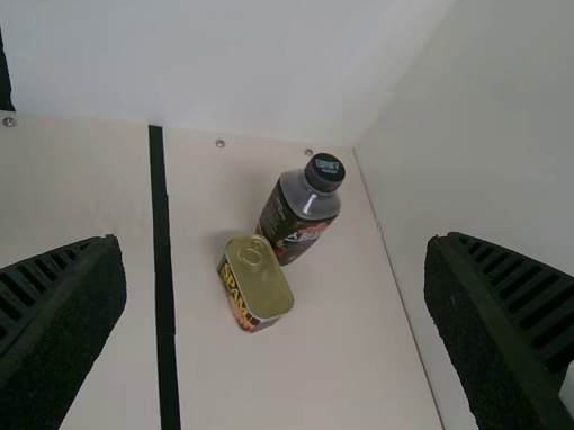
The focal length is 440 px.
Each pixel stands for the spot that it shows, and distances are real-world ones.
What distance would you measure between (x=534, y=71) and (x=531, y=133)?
6.2cm

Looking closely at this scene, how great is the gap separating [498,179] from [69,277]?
465 mm

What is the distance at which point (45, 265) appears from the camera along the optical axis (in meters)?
0.098

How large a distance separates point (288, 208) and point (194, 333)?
16.7cm

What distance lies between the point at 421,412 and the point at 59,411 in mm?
517

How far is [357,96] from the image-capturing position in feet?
2.102

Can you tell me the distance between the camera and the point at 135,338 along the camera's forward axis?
17.78 inches

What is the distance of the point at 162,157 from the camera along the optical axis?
23.26 inches

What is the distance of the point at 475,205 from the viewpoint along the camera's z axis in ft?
1.625

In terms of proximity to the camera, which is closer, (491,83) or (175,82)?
(491,83)

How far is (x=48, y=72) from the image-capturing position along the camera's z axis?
51.5 centimetres

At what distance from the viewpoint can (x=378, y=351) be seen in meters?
0.541

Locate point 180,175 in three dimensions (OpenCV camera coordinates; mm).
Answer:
(-138, -52, 585)

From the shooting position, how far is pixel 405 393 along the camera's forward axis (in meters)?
0.523

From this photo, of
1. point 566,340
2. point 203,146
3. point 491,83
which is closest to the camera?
point 566,340

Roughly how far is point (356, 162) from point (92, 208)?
1.318 feet

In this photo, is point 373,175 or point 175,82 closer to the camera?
point 175,82

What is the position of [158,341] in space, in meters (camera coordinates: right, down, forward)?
(-0.132, 0.130, 0.458)

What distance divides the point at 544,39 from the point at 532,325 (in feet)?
1.453

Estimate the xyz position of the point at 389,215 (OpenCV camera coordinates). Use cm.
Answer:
(15.1, 0.1, 64.1)

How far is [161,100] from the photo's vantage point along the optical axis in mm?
583

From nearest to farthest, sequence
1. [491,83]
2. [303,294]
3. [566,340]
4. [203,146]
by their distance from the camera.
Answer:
[566,340]
[491,83]
[303,294]
[203,146]

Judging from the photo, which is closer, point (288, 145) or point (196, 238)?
point (196, 238)
